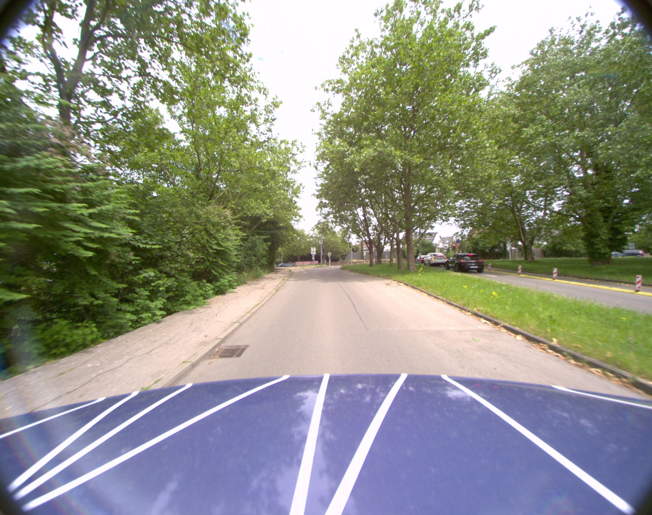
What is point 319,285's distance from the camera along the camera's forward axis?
42.2 feet

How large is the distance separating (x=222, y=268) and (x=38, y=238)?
6.77 m

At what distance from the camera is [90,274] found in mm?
4153

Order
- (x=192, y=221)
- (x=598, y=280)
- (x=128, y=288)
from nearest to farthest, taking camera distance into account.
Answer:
(x=128, y=288)
(x=192, y=221)
(x=598, y=280)

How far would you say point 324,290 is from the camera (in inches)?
423

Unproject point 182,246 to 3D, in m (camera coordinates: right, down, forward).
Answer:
(-4.54, -0.43, 7.16)

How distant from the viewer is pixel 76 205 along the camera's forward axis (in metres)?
3.48

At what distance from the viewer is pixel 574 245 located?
53461 mm

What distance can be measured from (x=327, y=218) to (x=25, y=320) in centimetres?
2551

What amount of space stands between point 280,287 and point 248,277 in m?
3.63

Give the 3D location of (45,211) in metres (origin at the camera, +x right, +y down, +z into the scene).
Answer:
(-3.96, -0.68, 3.22)

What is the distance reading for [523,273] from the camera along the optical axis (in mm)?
19161

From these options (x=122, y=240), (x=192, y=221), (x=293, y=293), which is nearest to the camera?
(x=122, y=240)

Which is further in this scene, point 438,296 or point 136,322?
point 438,296

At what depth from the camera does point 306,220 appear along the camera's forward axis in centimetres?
3620

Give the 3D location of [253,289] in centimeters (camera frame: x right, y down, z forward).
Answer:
(-349, 141, 1085)

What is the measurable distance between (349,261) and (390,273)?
58836 millimetres

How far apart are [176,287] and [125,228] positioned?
2.40 m

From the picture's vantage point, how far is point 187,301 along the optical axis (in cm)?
672

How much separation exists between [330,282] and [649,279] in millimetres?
17464

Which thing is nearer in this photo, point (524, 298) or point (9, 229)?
point (9, 229)

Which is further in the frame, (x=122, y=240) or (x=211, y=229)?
(x=211, y=229)

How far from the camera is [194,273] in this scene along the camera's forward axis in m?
7.67
